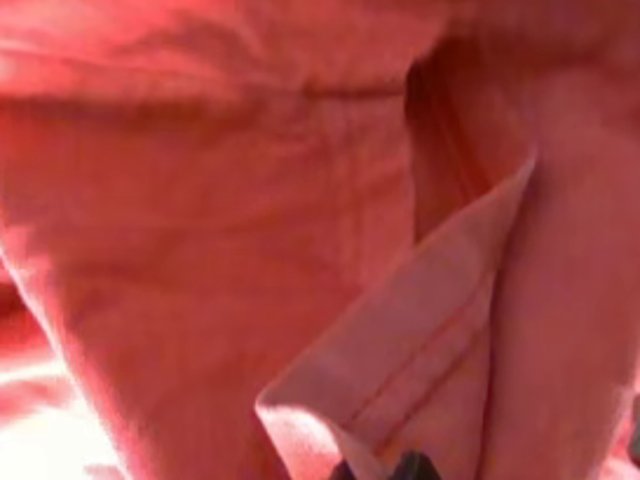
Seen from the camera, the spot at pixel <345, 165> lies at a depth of 20.7 cm.
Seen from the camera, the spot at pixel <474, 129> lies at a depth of 19.4 cm.
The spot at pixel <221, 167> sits 21.1 cm from the camera.
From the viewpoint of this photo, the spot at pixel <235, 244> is 21.4 cm away.
